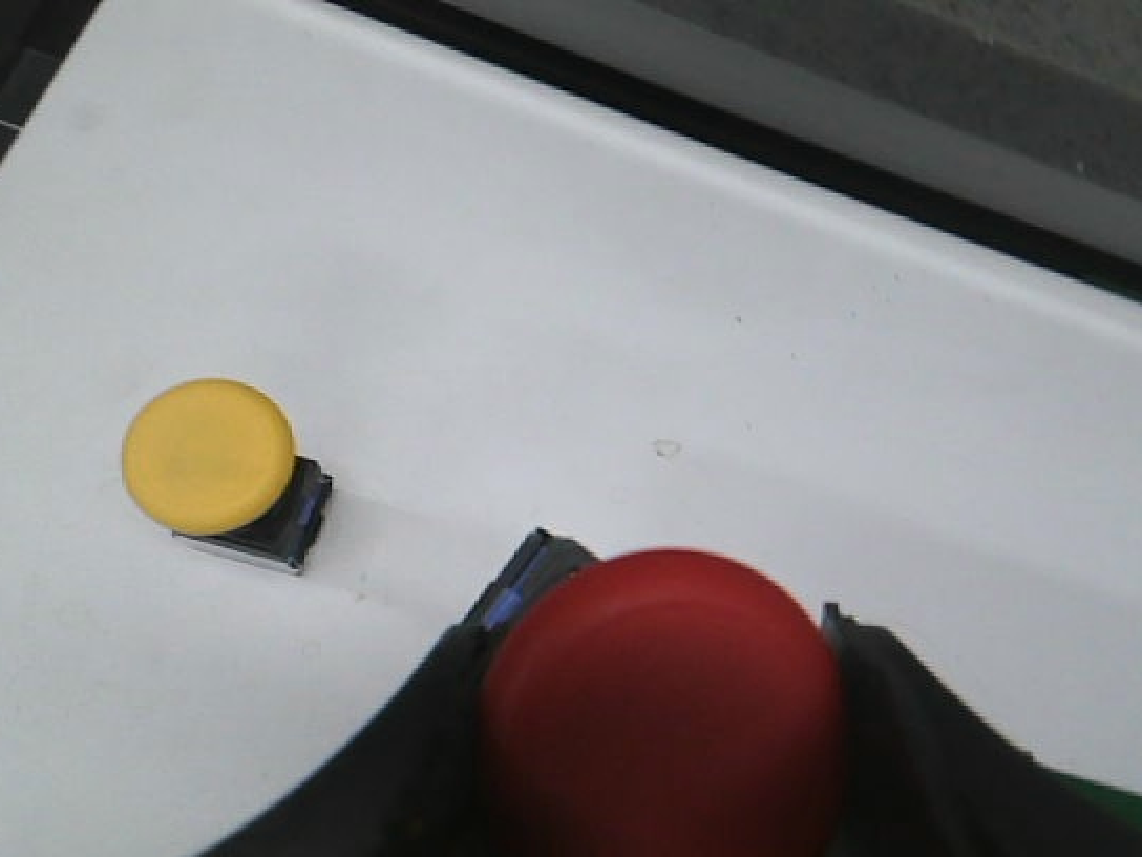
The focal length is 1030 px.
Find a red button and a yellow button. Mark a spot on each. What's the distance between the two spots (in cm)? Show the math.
Red button: pixel (664, 704), depth ~ 10.2 cm
Yellow button: pixel (206, 461), depth ~ 24.1 cm
Offset in the image plane ~ 10.8 cm
Depth offset = 24.1 - 10.2 = 13.9 cm
Distance = sqrt(offset in the image plane**2 + depth offset**2) = sqrt(10.8**2 + 13.9**2) = 17.6 cm
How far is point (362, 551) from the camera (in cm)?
31.4
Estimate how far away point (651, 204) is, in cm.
36.4
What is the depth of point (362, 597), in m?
0.31
